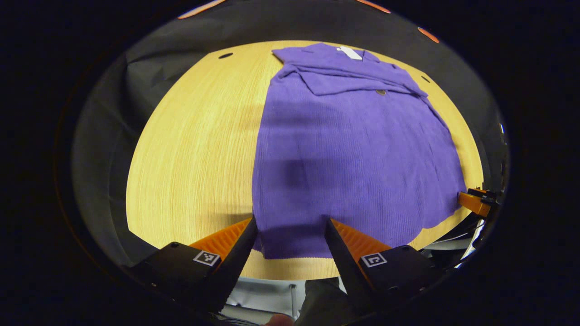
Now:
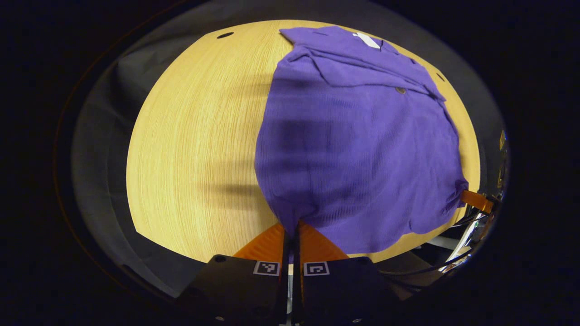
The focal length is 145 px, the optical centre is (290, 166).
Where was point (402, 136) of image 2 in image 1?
[388, 128]
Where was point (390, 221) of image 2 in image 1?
[394, 209]
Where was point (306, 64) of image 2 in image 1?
[295, 79]
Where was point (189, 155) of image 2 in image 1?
[193, 151]
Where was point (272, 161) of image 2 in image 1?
[267, 151]
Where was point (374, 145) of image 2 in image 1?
[361, 135]
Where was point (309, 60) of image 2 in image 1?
[297, 75]
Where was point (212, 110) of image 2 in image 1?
[217, 115]
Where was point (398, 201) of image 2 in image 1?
[397, 187]
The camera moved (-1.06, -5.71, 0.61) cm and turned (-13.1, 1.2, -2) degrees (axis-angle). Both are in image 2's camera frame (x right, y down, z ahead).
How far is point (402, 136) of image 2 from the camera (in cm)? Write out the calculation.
Same point in image 1: (388, 128)
Lens distortion: too large to triangulate
Depth by eye ≈ 17.0 cm
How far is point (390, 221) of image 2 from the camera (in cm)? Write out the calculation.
Same point in image 1: (394, 209)
Lens distortion: too large to triangulate
Depth by eye ≈ 15.8 cm
